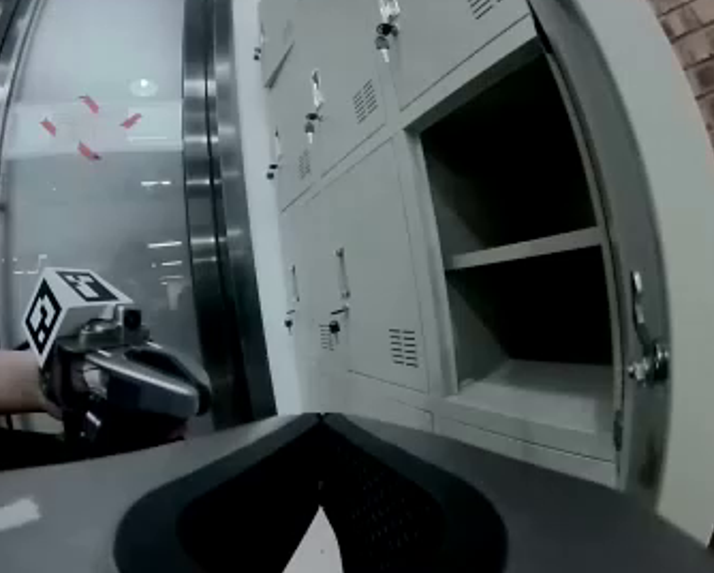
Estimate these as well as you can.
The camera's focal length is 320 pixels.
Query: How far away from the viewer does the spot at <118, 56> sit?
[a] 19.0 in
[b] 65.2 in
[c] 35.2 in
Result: c
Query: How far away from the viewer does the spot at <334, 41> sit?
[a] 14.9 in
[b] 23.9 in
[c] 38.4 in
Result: b
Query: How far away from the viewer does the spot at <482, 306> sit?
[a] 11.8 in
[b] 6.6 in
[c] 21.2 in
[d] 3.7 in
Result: c
